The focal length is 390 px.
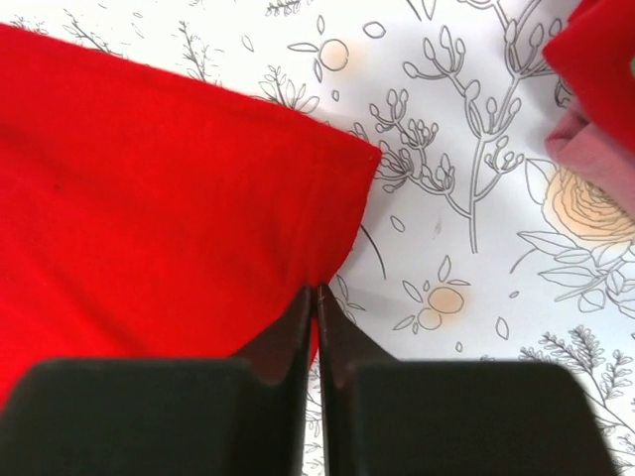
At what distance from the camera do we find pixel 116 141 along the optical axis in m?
0.140

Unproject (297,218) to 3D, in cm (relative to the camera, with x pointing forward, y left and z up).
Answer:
(13.8, 0.7, 0.8)

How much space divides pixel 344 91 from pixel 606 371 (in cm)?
14.1

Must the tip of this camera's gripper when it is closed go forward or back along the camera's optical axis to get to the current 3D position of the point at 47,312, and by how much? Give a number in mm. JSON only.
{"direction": "forward", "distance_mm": 29}

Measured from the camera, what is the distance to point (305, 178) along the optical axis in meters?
0.133

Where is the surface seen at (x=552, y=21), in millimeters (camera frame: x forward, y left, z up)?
(107, -65, 61)

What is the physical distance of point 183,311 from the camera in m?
0.164

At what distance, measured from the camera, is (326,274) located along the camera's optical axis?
0.146 m

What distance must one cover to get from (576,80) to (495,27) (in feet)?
0.116

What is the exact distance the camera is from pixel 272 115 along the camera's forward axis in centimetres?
12.7

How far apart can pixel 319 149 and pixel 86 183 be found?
9.2 centimetres

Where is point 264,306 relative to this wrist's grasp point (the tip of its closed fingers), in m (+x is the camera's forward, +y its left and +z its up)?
(0.007, 0.020, -0.007)

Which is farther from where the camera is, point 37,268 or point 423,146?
point 37,268

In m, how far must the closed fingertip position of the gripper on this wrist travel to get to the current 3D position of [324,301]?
0.024

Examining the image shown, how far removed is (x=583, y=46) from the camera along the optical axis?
0.080 meters

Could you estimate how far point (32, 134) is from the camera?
0.474ft

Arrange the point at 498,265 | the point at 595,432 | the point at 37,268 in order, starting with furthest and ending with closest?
1. the point at 37,268
2. the point at 498,265
3. the point at 595,432

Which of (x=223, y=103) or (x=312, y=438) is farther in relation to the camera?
(x=312, y=438)

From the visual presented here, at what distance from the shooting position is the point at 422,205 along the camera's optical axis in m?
0.133

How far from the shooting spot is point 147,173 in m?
0.143

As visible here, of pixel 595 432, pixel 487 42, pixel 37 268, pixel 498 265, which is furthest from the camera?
pixel 37 268

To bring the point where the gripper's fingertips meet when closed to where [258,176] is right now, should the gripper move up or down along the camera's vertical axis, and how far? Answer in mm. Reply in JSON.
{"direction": "up", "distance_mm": 42}

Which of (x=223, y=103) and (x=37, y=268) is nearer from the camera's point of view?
(x=223, y=103)

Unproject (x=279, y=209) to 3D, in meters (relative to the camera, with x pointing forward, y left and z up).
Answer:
(0.139, 0.014, 0.012)

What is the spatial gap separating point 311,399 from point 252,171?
10.4 cm

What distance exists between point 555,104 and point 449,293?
7.0cm

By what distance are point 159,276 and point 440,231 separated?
11.1cm
